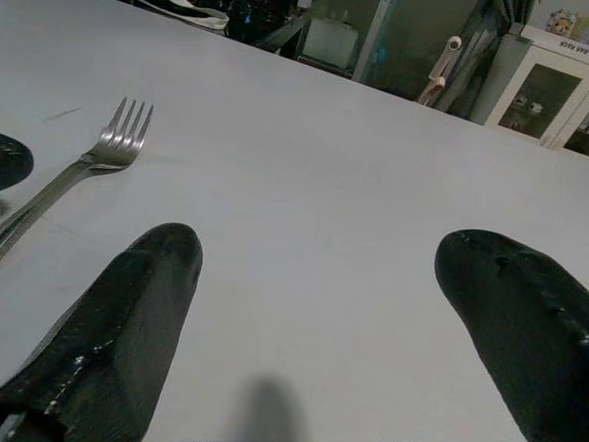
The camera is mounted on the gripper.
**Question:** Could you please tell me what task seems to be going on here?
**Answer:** An open gripper is over a table near some cutlery, perhaps about to pick it up.

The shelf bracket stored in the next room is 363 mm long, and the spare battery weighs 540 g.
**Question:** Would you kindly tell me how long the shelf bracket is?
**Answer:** 363 mm

**Question:** Which has the larger distance to the camera, the fork at (92,161) or the spot at (307,184)?
**Answer:** the spot at (307,184)

**Question:** What's the z-distance of the spot at (344,209) from the camera?
**Answer:** approximately 0.250 m

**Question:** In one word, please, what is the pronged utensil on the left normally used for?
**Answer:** Eating

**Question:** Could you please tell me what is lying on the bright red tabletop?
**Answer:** The tabletop is actually white, and a metal fork is lying on it.

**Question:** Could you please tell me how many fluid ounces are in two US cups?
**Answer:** 16 US fluid ounces

**Question:** How far into the scene is the spot at (258,410), counting from the camera?
**Answer:** approximately 0.127 m

